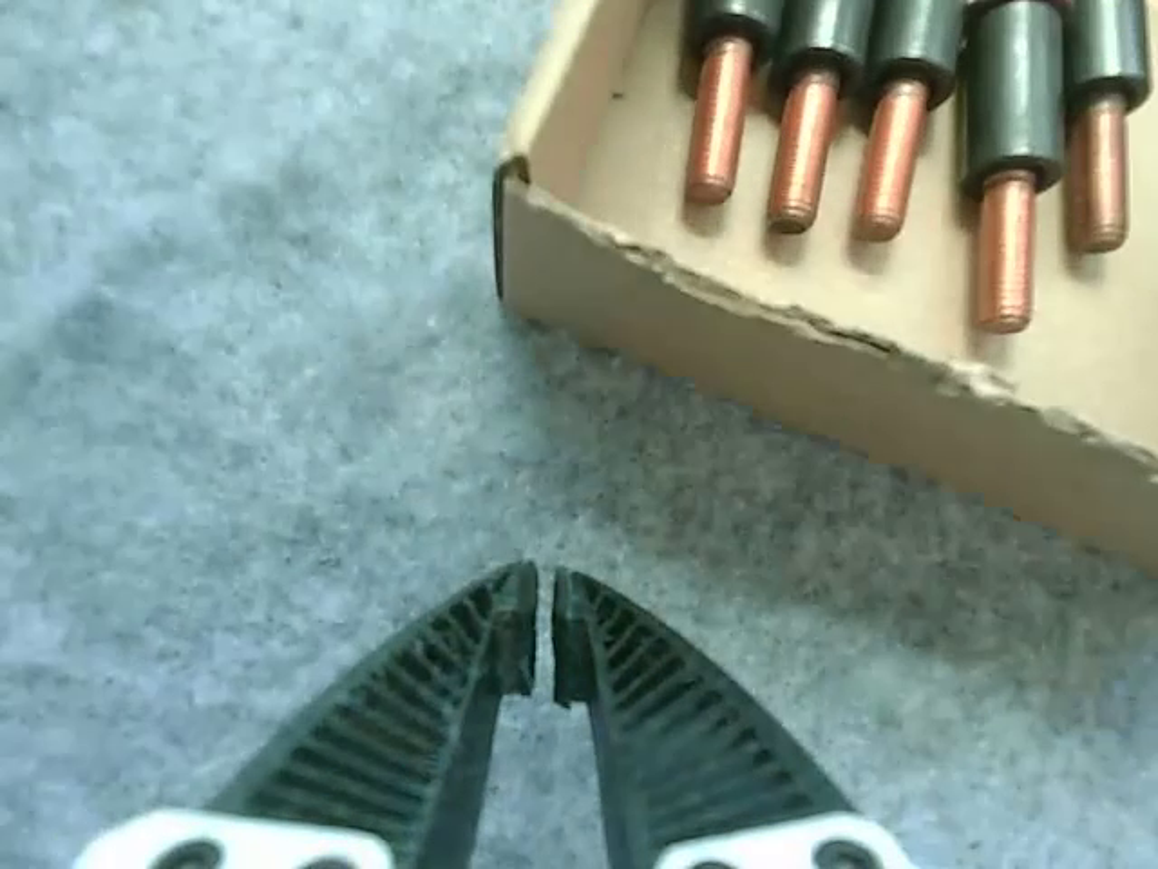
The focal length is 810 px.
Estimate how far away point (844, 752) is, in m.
0.144
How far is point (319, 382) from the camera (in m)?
0.145
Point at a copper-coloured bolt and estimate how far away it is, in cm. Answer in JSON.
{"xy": [815, 98], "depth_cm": 15.8}
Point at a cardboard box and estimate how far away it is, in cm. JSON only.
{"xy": [845, 339], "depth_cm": 10.8}
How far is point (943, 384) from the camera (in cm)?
11.0
